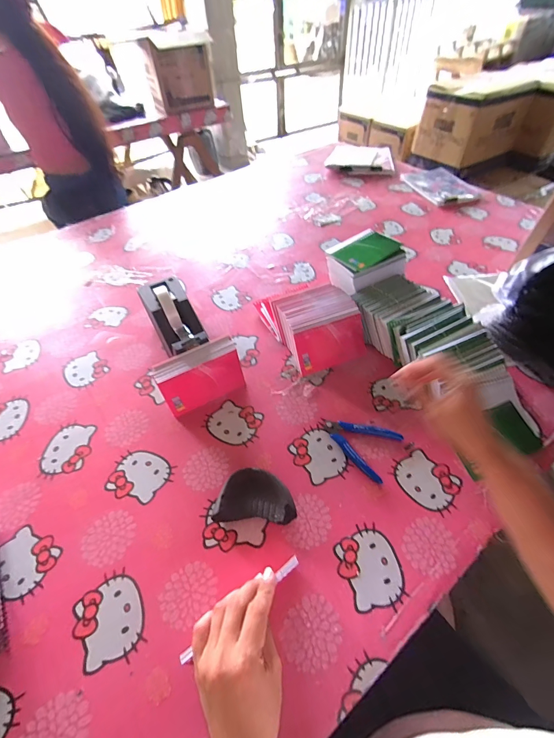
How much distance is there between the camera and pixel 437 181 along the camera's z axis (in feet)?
3.361

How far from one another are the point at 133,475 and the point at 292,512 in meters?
0.237

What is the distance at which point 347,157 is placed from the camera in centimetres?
115.7

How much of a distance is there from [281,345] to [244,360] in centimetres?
7.7

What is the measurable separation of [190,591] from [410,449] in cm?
34.7

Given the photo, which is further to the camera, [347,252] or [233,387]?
[347,252]

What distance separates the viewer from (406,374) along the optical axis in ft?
1.267

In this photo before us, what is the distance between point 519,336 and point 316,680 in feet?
2.019

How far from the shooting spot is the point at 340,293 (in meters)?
0.601

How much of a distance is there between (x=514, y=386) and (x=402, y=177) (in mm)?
864

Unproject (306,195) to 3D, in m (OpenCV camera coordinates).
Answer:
(0.095, -0.552, 1.039)

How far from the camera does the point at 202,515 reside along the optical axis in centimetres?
43.8

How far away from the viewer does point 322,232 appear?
0.888 m

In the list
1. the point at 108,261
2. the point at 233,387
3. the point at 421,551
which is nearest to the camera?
the point at 421,551

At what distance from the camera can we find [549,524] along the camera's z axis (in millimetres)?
328

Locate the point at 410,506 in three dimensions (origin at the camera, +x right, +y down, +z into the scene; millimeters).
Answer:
(179, 185, 439)

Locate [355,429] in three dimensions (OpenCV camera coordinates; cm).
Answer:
(12.0, 9.3, 49.7)

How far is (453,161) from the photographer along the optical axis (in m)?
1.714

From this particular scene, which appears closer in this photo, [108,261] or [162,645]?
[162,645]

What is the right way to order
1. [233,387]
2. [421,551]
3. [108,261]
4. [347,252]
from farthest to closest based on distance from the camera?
1. [108,261]
2. [347,252]
3. [233,387]
4. [421,551]

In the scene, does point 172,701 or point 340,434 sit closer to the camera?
point 172,701

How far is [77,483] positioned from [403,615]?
0.457 meters

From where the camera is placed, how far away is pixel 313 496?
45.0cm
